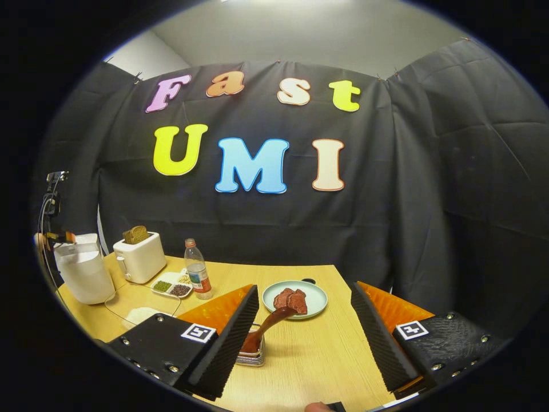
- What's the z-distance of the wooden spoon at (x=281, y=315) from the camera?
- approximately 245 millimeters
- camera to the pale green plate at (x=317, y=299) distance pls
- approximately 482 millimeters
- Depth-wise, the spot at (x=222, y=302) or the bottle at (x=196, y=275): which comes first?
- the spot at (x=222, y=302)
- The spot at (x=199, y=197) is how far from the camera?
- approximately 888 millimeters
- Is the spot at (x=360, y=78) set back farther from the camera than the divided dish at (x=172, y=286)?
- yes
